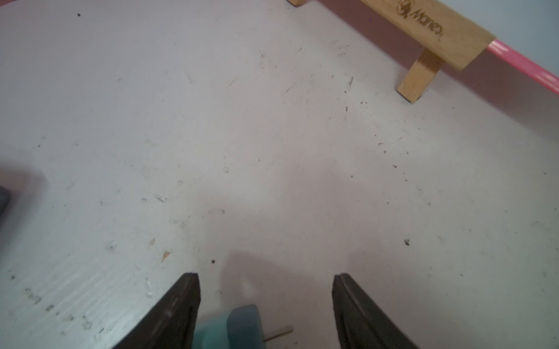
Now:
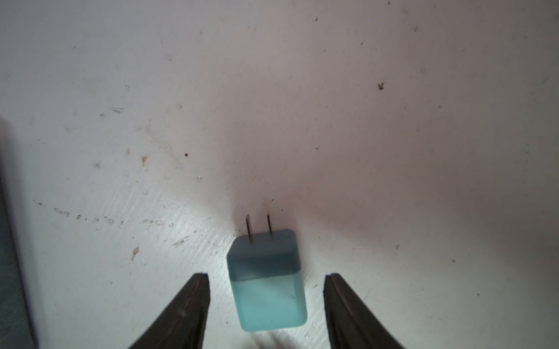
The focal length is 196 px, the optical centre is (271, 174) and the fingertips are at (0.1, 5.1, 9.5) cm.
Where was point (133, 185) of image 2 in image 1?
[140, 281]
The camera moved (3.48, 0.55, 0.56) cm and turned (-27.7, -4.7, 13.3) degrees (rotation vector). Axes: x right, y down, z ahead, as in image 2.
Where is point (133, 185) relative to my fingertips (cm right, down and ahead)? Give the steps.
In image 1: (140, 281)
Lens distortion: small
With the camera's turn undone = (140, 281) rotated by (27.7, 4.7, -13.3) degrees = (191, 196)
Parallax in x = 191 − 133 = 58 px
Pixels from centre = 191 − 271 = -80 px
Depth = (focal length × move right − pixels from centre × move ahead) ÷ parallax = (196 × 3.48 − (-80) × 0.56) ÷ 58 = (682.08 − (-44.8)) ÷ 58 = 726.88 ÷ 58 = 12.5 cm
Right of the camera = (x − centre x) × depth ÷ focal length = (133 − 271) × 12.5 ÷ 196 = -8.8 cm
Down from the camera = (y − centre y) × depth ÷ focal length = (185 − 174) × 12.5 ÷ 196 = 0.7 cm
Offset = (right, down, depth) − fingertips = (-8.8, 0.7, 12.5) − (0.1, 5.1, 9.5) = (-8.9, -4.4, 3.0) cm
Would the fingertips close on that exact spot? no
